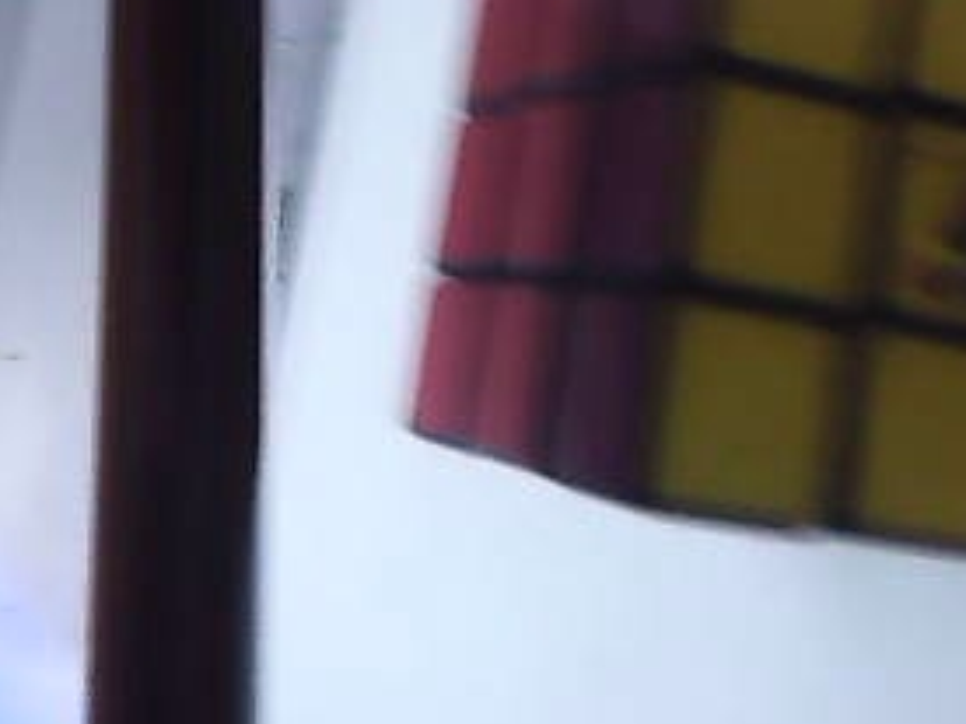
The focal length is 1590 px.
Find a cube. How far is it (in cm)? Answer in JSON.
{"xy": [943, 456], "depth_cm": 14.1}
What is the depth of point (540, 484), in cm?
28.7
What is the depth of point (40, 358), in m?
0.652
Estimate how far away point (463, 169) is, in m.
0.183
